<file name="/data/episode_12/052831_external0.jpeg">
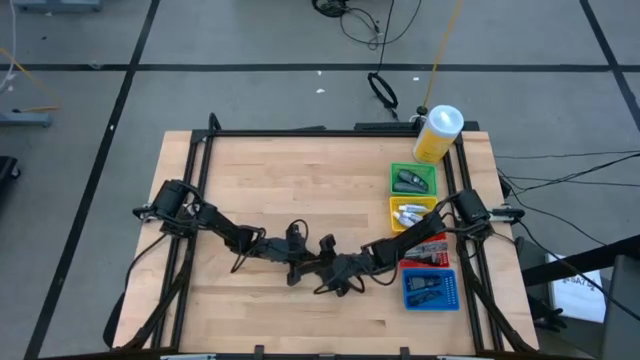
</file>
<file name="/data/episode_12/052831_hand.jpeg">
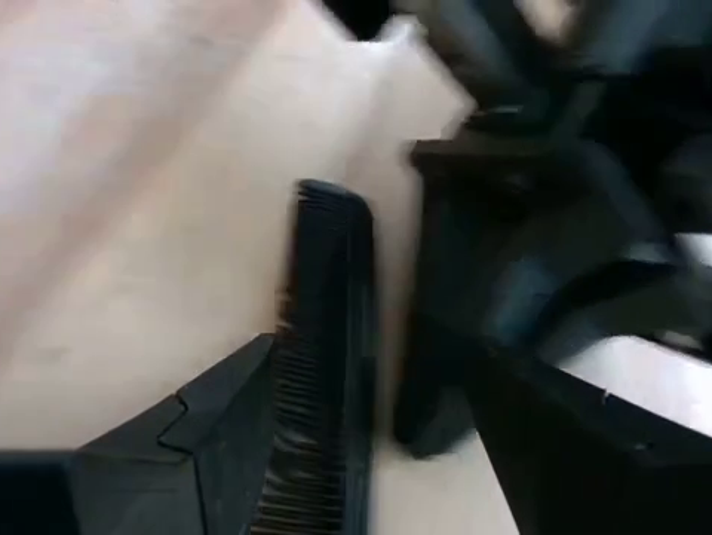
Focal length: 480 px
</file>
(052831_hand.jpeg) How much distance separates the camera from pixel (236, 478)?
About 7.3 centimetres
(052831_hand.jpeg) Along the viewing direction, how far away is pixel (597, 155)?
About 11.2 centimetres
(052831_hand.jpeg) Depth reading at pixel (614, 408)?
About 7.2 centimetres
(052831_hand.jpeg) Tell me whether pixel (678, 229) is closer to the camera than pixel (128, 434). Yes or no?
No
